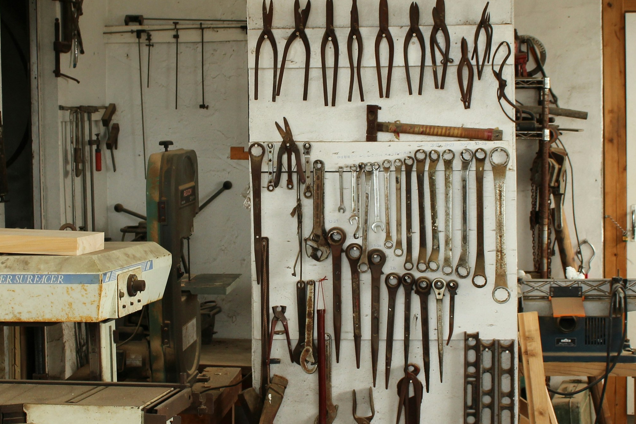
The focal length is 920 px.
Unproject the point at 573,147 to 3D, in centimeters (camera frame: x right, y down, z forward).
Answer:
(123, -31, 448)

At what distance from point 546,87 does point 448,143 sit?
49.7 inches

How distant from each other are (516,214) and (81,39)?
2842 mm

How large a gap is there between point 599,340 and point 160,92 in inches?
118

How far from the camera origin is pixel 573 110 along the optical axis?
172 inches

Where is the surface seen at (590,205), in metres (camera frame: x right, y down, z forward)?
(1.31, -0.03, 4.50)

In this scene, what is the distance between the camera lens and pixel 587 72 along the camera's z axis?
14.5 ft

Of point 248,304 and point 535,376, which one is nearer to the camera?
point 535,376

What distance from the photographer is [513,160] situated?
3055 mm

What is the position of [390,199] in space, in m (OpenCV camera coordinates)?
(0.24, -0.04, 3.07)

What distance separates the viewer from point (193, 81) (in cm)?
541

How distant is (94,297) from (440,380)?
138 cm

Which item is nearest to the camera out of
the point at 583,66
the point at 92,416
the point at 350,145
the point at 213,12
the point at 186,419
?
the point at 92,416

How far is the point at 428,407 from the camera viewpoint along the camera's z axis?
3.11 m

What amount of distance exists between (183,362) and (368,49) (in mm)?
1593

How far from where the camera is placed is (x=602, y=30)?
4.45 metres

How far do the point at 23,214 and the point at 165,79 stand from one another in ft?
3.82

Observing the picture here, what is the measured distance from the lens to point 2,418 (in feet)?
7.11

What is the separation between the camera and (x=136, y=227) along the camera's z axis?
5256 millimetres

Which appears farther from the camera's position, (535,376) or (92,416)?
(535,376)

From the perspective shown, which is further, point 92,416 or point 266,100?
point 266,100

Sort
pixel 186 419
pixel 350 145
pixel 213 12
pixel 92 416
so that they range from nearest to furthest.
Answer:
pixel 92 416
pixel 350 145
pixel 186 419
pixel 213 12

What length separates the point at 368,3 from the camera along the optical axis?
3.04 metres
